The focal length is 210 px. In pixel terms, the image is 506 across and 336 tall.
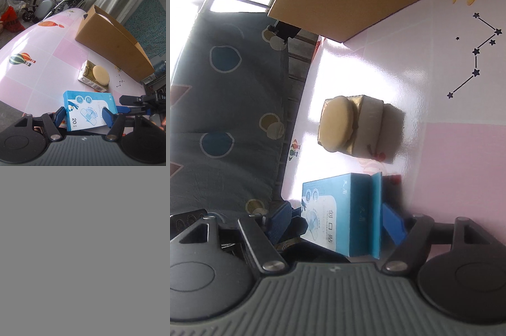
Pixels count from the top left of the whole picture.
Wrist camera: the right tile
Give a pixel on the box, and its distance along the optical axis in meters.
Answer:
[346,208], 0.167 meters

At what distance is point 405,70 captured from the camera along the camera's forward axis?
0.180 metres

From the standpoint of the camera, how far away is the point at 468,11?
11.1 centimetres

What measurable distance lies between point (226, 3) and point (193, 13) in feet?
0.933

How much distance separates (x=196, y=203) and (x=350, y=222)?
1400mm

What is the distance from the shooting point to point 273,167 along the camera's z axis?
1406 millimetres

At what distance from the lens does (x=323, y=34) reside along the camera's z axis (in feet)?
0.850

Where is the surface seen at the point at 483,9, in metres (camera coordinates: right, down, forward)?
(0.121, -0.128, 0.098)

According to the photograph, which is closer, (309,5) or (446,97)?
(446,97)

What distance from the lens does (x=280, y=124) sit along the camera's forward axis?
1.359 m

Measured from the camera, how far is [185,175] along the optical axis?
3.555 feet

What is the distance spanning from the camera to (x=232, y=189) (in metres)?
1.274

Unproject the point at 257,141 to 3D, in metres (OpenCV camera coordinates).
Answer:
(-0.533, -0.169, 1.299)

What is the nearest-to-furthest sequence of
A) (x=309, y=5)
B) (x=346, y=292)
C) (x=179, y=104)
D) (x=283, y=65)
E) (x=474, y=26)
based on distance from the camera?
(x=346, y=292) < (x=474, y=26) < (x=309, y=5) < (x=179, y=104) < (x=283, y=65)

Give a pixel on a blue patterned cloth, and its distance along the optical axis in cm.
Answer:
(226, 111), 113.9 cm

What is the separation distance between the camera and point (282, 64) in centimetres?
125.9

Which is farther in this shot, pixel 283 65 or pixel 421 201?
pixel 283 65

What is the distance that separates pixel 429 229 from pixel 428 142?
91 millimetres

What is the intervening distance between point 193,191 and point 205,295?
143.4 centimetres
